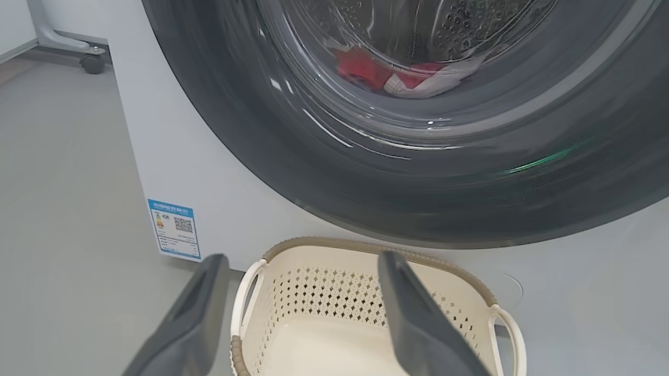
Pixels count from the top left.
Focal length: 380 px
Measured point to point, pixel x=13, y=23 and the blue label at x=174, y=228 are 75.4 centimetres apart.
The actual distance between pixel x=165, y=94 and pixel x=250, y=0 is close to 14.0 centimetres.
The blue label at x=174, y=228 is at a depth of 51.3 centimetres.
The camera sees pixel x=13, y=23 at a depth of 83.4 centimetres.
